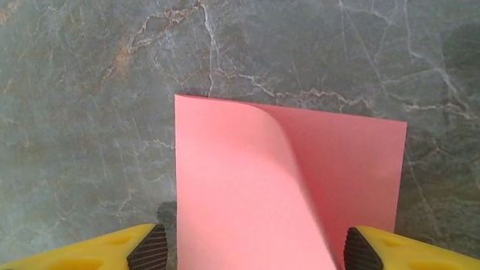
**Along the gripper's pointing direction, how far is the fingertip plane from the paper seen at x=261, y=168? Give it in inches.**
1.1 inches.

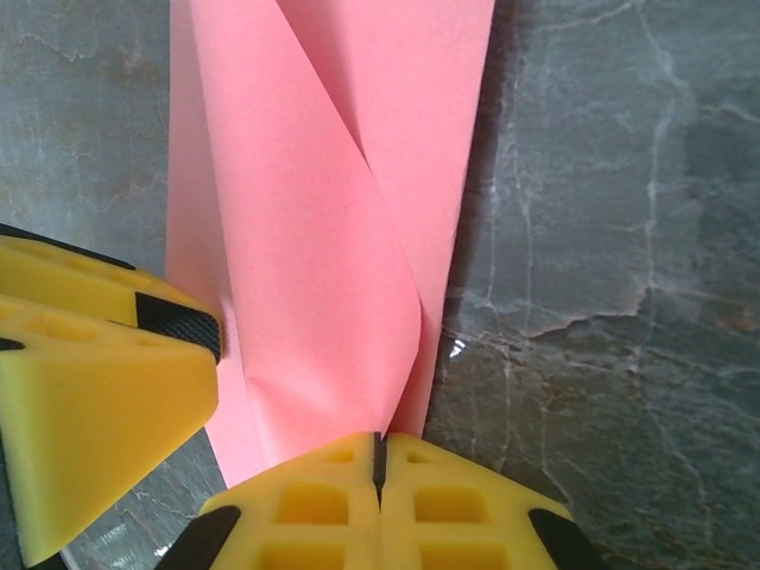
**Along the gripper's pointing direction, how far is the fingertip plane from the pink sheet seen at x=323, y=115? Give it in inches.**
0.9 inches.

